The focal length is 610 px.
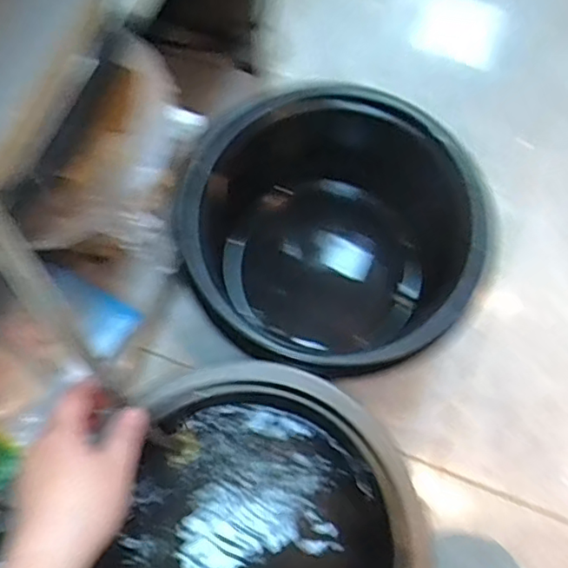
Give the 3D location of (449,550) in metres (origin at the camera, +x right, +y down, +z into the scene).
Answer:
(0.188, 0.303, 0.690)

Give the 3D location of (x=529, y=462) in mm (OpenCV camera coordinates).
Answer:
(294, 214, 727)

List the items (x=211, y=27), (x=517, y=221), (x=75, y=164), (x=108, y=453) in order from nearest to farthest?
(x=108, y=453)
(x=75, y=164)
(x=211, y=27)
(x=517, y=221)

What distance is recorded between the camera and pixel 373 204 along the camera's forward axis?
80.7 cm

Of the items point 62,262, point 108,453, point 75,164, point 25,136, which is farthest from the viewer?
point 62,262

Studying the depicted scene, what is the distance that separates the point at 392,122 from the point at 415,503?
0.431m

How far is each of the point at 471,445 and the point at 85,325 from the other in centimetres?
46.8

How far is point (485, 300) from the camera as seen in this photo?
2.508ft

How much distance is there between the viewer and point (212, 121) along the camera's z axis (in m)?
0.684

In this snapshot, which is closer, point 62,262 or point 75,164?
point 75,164

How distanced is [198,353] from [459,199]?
0.374 m

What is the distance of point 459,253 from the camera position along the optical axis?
26.02 inches

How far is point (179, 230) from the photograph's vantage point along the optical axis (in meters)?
0.629

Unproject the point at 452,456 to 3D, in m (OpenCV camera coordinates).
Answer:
(0.201, 0.205, 0.722)

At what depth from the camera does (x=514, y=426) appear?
0.745m

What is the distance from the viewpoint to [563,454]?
0.739 meters

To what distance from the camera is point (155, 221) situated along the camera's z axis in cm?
57.7

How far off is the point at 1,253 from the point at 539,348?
0.661 meters

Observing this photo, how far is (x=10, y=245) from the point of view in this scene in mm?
333

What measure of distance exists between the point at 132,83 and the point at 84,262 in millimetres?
224

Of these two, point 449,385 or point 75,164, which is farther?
point 449,385

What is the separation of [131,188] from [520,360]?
0.521 metres

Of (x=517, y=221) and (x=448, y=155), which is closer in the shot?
(x=448, y=155)
